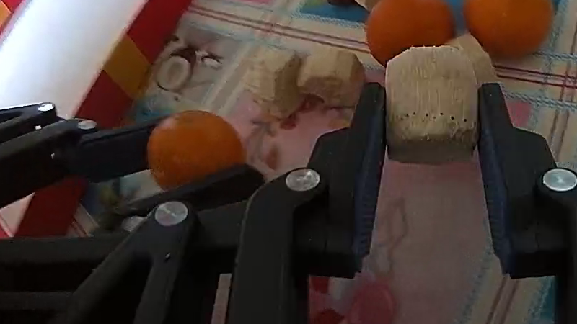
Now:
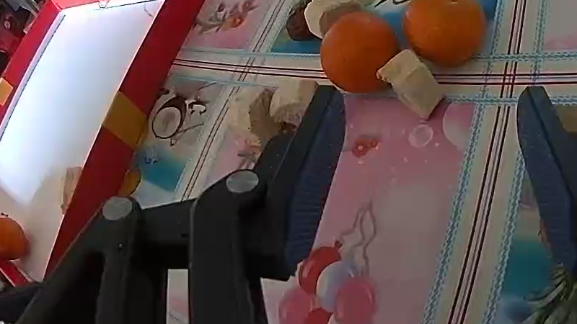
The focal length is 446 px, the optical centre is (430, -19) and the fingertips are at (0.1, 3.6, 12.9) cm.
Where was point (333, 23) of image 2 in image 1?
out of view
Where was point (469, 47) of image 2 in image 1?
[534, 41]
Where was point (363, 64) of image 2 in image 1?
[415, 43]
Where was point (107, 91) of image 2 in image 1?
[112, 31]
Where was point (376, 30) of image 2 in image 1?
[432, 7]
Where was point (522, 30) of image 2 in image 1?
out of view
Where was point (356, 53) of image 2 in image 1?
[410, 30]
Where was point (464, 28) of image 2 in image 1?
[533, 19]
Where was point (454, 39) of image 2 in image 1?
[521, 30]
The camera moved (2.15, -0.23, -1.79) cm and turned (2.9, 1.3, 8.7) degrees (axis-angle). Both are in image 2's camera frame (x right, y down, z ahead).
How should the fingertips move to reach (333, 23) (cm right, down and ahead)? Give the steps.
Same point in image 1: out of view, so can't triangulate
Depth by eye ≈ 18.5 cm
Right of the camera = (x − centre x) × depth / focal length = (333 − 430) × 18.5 / 446 = -4.0 cm
Down from the camera = (y − centre y) × depth / focal length = (23 − (-19)) × 18.5 / 446 = 1.7 cm
From the fingertips = (right, down, depth) − fingertips = (-4.0, 1.7, 18.5) − (0.1, 3.6, 12.9) = (-4.1, -1.9, 5.6) cm
Between the fingers? no
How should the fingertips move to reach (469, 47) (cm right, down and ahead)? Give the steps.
Same point in image 1: (534, 41)
Lens distortion: small
Without the rotation = (534, 41) rotated by (-2.9, -1.3, -8.7) degrees = (534, 48)
Shift in x = 534 − 469 = 65 px
Pixels from centre = 534 − 430 = 104 px
Depth = (focal length × move right − pixels from centre × move ahead) / shift = (446 × 2.15 − 104 × (-1.79)) / 65 = (958.9 − (-186.16)) / 65 = 1145.06 / 65 = 17.6 cm
Right of the camera = (x − centre x) × depth / focal length = (469 − 430) × 17.6 / 446 = 1.5 cm
Down from the camera = (y − centre y) × depth / focal length = (47 − (-19)) × 17.6 / 446 = 2.6 cm
From the fingertips = (right, down, depth) − fingertips = (1.5, 2.6, 17.6) − (0.1, 3.6, 12.9) = (1.4, -1.0, 4.7) cm
Between the fingers? no
